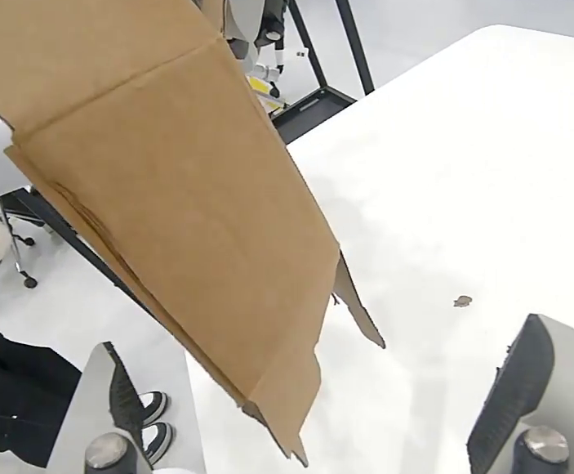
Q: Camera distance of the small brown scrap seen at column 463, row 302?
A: 29.6 cm
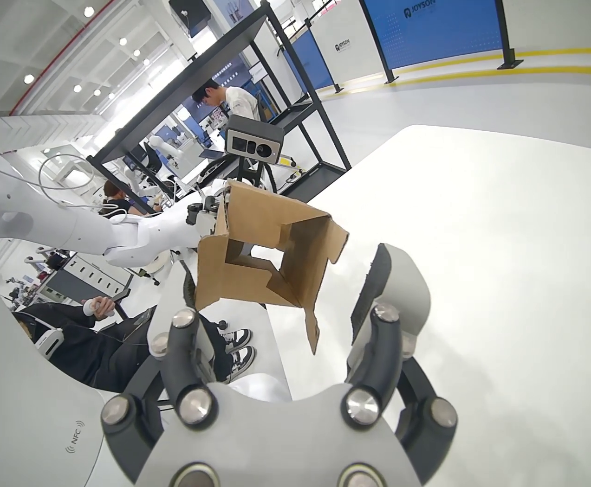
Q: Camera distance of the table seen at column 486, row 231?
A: 32.8 cm
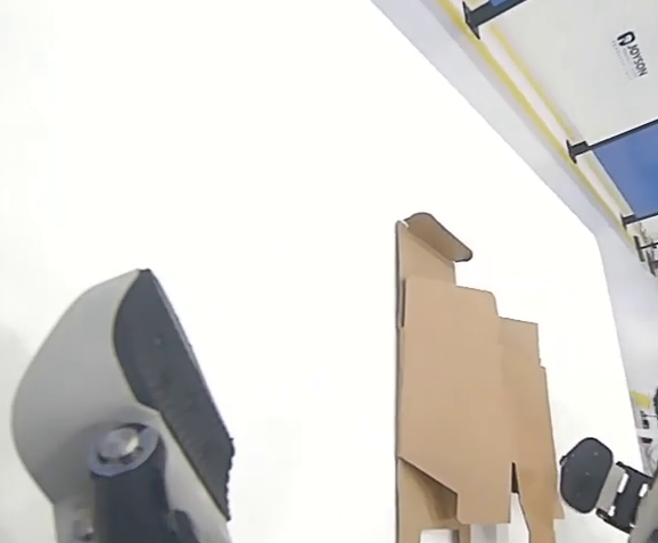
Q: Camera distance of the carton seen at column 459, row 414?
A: 34.4 cm
